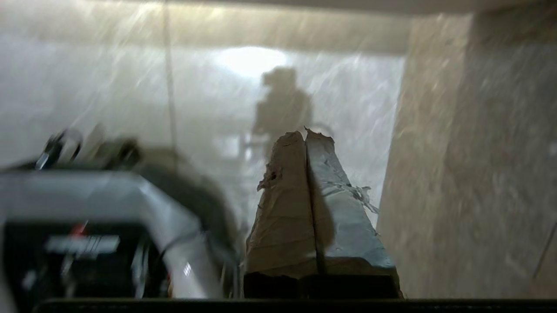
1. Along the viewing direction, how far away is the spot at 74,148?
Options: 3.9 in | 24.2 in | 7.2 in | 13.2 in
24.2 in
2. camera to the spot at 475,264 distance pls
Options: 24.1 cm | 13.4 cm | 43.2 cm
43.2 cm
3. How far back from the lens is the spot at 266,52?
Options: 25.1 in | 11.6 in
25.1 in
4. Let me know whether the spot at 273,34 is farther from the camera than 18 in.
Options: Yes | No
Yes
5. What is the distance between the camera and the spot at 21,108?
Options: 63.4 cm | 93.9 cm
63.4 cm
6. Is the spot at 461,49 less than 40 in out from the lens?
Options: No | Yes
Yes
